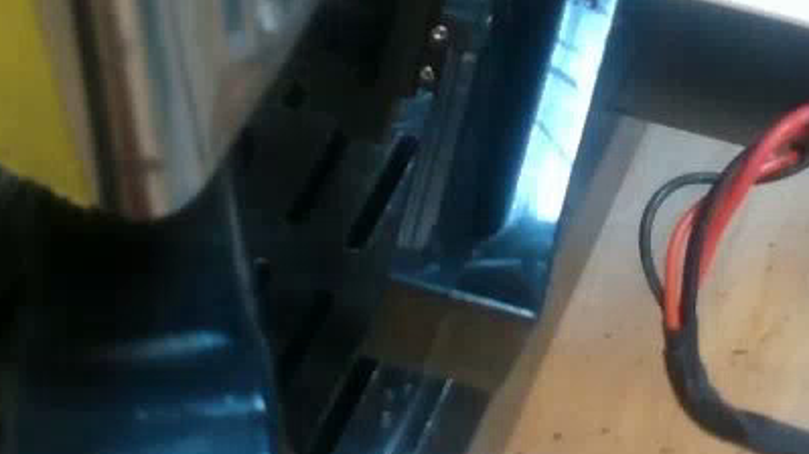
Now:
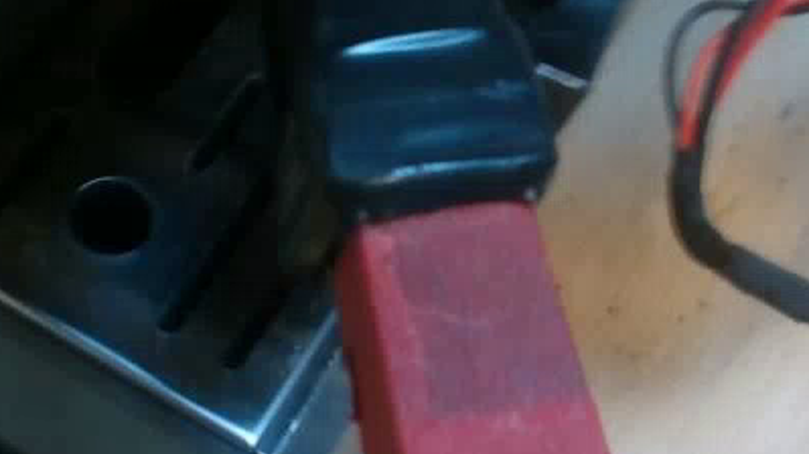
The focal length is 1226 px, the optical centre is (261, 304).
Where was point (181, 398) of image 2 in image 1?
out of view
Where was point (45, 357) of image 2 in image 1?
out of view
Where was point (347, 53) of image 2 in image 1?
moved
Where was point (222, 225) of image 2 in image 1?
hidden
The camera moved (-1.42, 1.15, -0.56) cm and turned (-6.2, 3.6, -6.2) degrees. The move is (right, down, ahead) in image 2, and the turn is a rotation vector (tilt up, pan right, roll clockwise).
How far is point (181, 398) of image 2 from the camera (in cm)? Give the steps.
In image 1: out of view, so can't triangulate
Depth by eye: about 25.6 cm
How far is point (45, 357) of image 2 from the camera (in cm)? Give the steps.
In image 1: out of view, so can't triangulate
Depth by eye: about 26.1 cm
